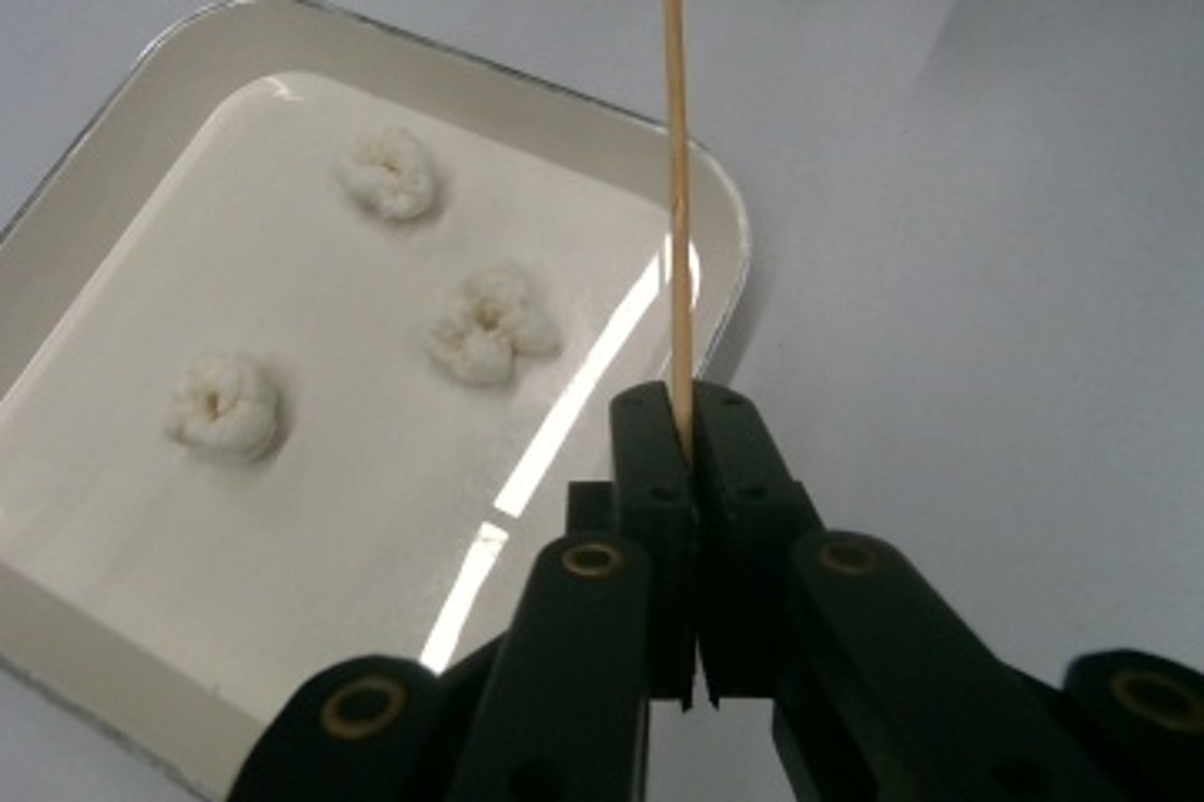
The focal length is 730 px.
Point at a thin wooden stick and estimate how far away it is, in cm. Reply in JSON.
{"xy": [680, 422], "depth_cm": 9.7}
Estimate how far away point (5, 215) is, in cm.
18.2
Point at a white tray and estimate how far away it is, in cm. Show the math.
Location: (168, 579)
Opposite edges: (68, 697), (492, 68)
Size in pixels = √((492 - 68)² + (697 - 68)²) = 759 px
Real size ≈ 15.0 cm
Depth = focal length × real size / size in pixels = 730 × 15.0 / 759 = 14.4 cm
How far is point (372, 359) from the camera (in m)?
0.16
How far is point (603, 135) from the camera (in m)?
0.16
